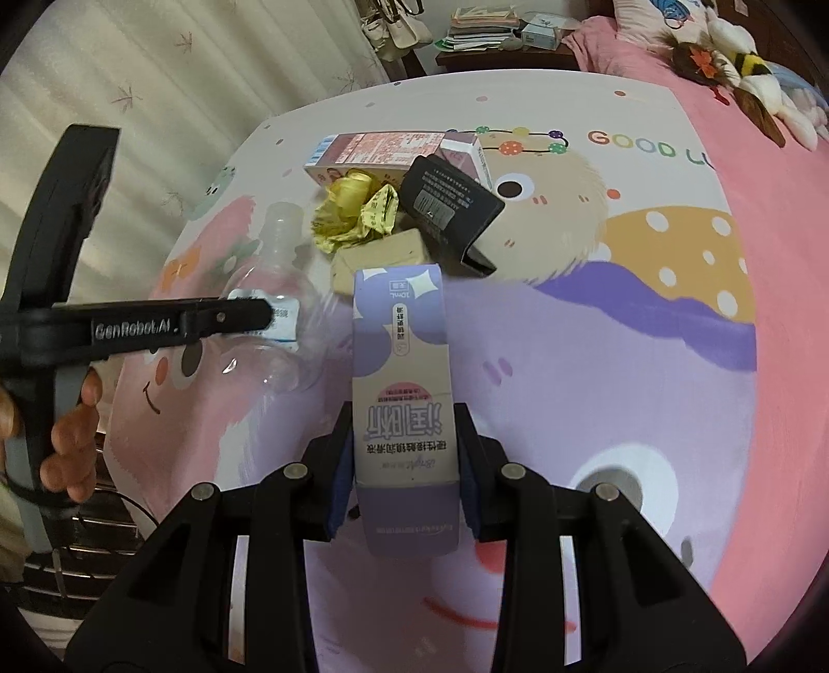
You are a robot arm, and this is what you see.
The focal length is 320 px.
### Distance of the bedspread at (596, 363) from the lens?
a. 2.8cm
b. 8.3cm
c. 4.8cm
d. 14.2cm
d.

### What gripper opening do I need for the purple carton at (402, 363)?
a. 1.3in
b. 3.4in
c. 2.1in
a.

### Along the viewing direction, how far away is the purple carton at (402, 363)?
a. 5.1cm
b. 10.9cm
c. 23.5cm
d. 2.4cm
b.

